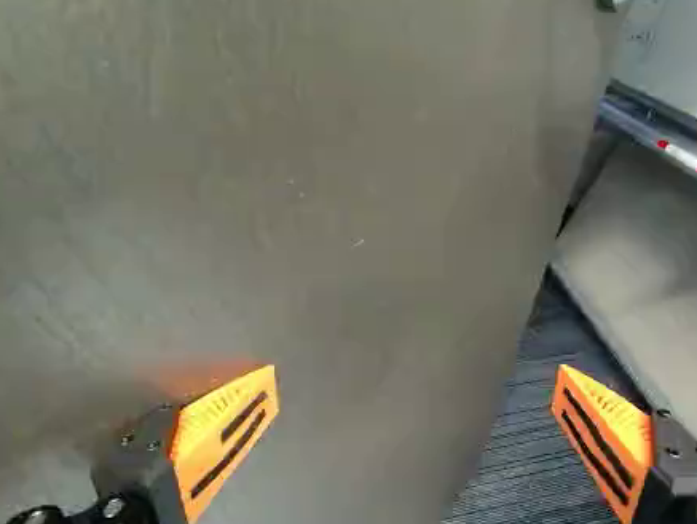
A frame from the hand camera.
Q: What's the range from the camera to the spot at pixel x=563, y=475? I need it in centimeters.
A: 85.6 cm
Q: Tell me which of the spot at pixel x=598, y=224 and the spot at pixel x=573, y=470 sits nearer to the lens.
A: the spot at pixel x=573, y=470
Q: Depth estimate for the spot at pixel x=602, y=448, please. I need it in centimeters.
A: 12.4 cm
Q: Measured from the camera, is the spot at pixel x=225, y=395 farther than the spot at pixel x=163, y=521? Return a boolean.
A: true
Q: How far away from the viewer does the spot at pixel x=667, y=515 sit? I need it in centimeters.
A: 9.1 cm
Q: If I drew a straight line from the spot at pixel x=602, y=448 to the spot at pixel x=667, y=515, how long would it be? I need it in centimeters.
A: 3.3 cm
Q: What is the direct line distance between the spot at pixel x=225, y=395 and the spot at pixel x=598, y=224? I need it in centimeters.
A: 144.1 cm
